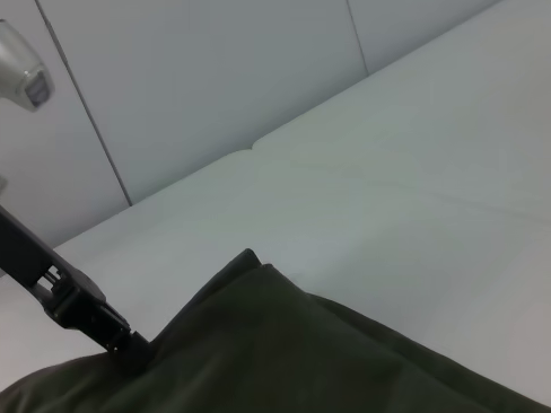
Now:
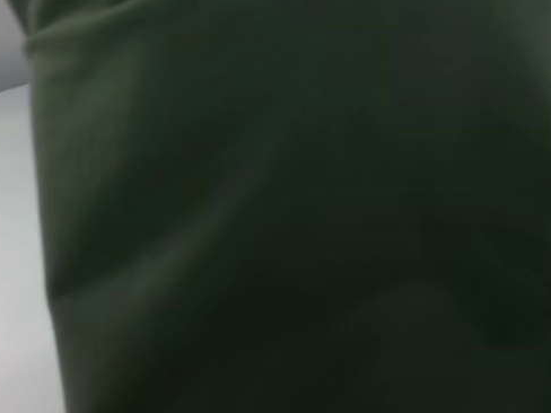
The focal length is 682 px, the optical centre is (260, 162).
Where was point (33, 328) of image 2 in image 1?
out of view
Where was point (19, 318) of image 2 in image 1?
out of view
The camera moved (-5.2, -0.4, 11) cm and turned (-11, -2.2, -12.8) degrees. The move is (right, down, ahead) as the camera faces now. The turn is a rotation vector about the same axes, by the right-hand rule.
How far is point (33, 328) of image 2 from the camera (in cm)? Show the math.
In image 1: out of view, so can't triangulate
Estimated depth ≈ 34.1 cm
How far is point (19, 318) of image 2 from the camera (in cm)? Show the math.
In image 1: out of view, so can't triangulate
Estimated depth ≈ 34.9 cm
